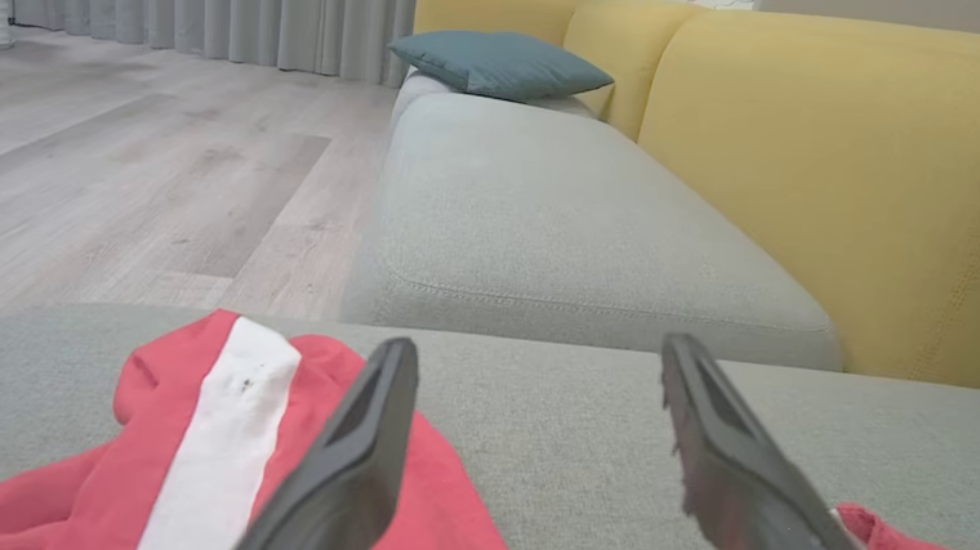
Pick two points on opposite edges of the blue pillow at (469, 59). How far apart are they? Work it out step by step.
Physical span: about 65.1 cm
Opposite edges: (389, 47), (613, 81)
Span in the image = sqrt((613 - 389)^2 + (81 - 47)^2) = 227 px
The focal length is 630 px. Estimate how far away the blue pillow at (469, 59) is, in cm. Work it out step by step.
Distance from the camera = focal length * physical span / span in the image = 630 * 65.1 / 227 = 180.7 cm
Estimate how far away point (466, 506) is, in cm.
27.5
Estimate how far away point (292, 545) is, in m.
0.067
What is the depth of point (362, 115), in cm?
277.6
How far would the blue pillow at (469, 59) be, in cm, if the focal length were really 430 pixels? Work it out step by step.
Distance from the camera = focal length * physical span / span in the image = 430 * 65.1 / 227 = 123.3 cm
